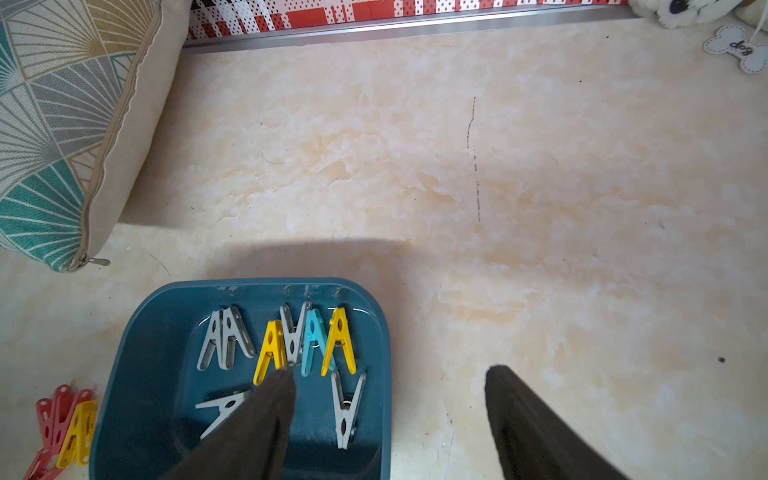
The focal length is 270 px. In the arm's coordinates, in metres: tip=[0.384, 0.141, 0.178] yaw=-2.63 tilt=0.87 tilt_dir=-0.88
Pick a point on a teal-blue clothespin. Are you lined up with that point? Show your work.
Teal-blue clothespin: at (316, 339)
Spot straight below the gripper: (420, 368)
Gap right in the picture ~ -0.098 m
Gap up in the picture ~ 0.023 m
Picture right, in the arm's axes = (cos(yaw), sin(yaw)) = (cos(-2.63), sin(-2.63)) = (-0.872, -0.490)
Picture up, in the arm's axes = (-sin(yaw), cos(yaw)) = (0.490, -0.872)
Move = gap right * picture right + gap up * picture up = -0.098 * (-0.872, -0.490) + 0.023 * (0.490, -0.872) = (0.097, 0.028) m
Goal = tip + move = (0.384, 0.141) + (0.097, 0.028) = (0.481, 0.169) m
Length of the move = sqrt(0.097**2 + 0.028**2) = 0.101 m
Lined up (within 0.02 m)? 0.101 >= 0.02, so no
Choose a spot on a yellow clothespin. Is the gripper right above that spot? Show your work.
Yellow clothespin: at (340, 327)
Spot straight below the gripper: (420, 368)
Gap right in the picture ~ -0.075 m
Gap up in the picture ~ 0.033 m
Picture right, in the arm's axes = (cos(yaw), sin(yaw)) = (cos(-2.63), sin(-2.63)) = (-0.872, -0.490)
Picture up, in the arm's axes = (-sin(yaw), cos(yaw)) = (0.490, -0.872)
Move = gap right * picture right + gap up * picture up = -0.075 * (-0.872, -0.490) + 0.033 * (0.490, -0.872) = (0.082, 0.008) m
Goal = tip + move = (0.384, 0.141) + (0.082, 0.008) = (0.466, 0.149) m
Length of the move = sqrt(0.082**2 + 0.008**2) = 0.082 m
Lined up (within 0.02 m)? 0.082 >= 0.02, so no
